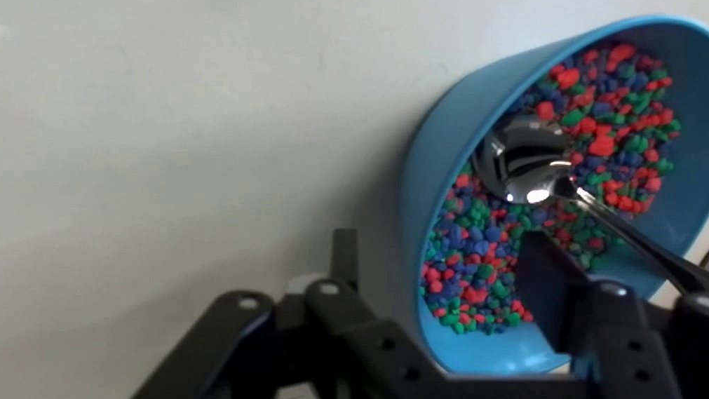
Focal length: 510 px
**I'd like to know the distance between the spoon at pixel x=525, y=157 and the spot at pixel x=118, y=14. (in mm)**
roughly 163 millimeters

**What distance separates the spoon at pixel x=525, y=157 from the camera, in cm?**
roughly 21.9 centimeters

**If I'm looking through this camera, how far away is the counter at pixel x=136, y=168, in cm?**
roughly 19.0 centimeters

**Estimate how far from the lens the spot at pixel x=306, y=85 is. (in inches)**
roughly 8.1 inches

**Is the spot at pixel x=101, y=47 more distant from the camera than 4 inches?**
yep

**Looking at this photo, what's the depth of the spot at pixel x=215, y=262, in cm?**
roughly 22.4 centimeters

